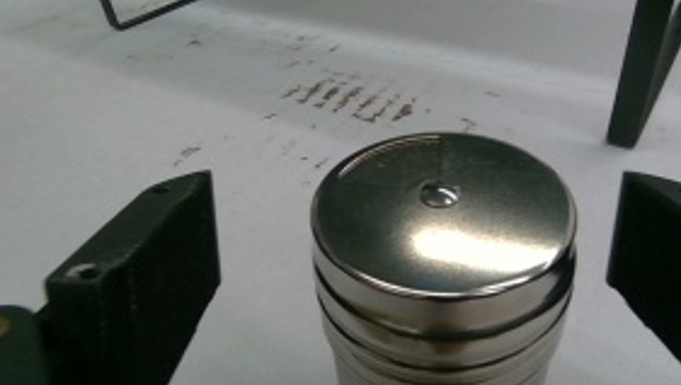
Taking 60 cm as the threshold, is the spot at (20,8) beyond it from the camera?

no

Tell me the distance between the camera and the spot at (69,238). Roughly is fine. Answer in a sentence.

It's 21 cm away.

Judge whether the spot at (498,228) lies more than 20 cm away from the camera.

no

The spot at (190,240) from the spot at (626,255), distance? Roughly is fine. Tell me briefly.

About 8 cm.

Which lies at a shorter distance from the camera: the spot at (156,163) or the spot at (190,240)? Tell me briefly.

The spot at (190,240), I think.

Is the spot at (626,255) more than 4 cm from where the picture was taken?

yes

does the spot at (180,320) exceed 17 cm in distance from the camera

no

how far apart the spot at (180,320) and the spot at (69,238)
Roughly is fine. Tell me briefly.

Around 15 cm, point to point.

